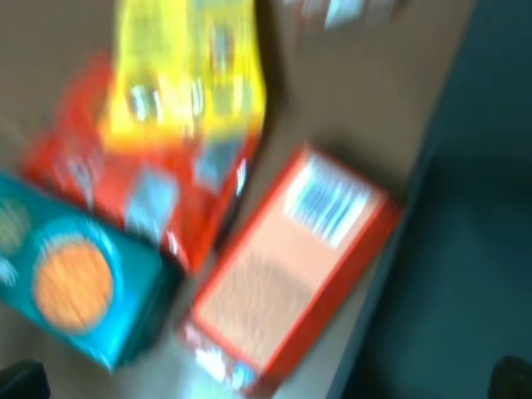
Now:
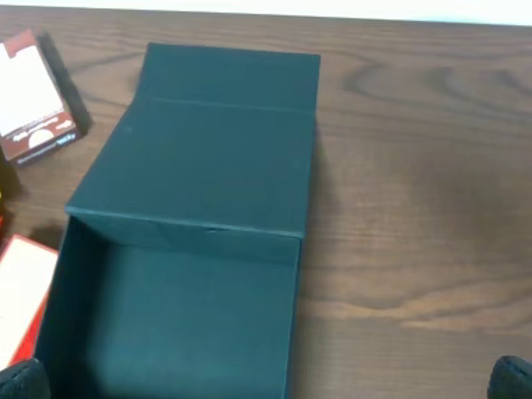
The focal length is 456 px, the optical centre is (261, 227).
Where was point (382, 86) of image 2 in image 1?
out of view
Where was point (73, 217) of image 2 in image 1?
[435, 158]
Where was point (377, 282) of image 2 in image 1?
out of view
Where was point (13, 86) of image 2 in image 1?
out of view
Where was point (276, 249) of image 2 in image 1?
out of view
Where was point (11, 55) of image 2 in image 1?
out of view
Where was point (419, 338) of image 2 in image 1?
out of view
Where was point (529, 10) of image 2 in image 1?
out of view
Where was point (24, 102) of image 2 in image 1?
out of view
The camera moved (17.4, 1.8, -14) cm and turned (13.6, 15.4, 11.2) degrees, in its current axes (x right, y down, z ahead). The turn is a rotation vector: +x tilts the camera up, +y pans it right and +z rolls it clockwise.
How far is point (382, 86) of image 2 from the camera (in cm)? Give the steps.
Same point in image 1: out of view, so can't triangulate
Depth by eye ≈ 49.5 cm
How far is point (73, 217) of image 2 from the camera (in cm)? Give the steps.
Same point in image 1: (435, 158)
Lens distortion: small
Without the rotation = (435, 158) rotated by (-13.6, -15.4, -11.2) degrees = (299, 249)
Disparity in x = 299 − 73 = 226 px
Pixels from centre = 299 − 261 = 38 px
Depth = (focal length × move right − pixels from centre × move ahead) ÷ disparity = (456 × 17.4 − 38 × (-14)) ÷ 226 = (7934.4 − (-532)) ÷ 226 = 8466.4 ÷ 226 = 37.5 cm
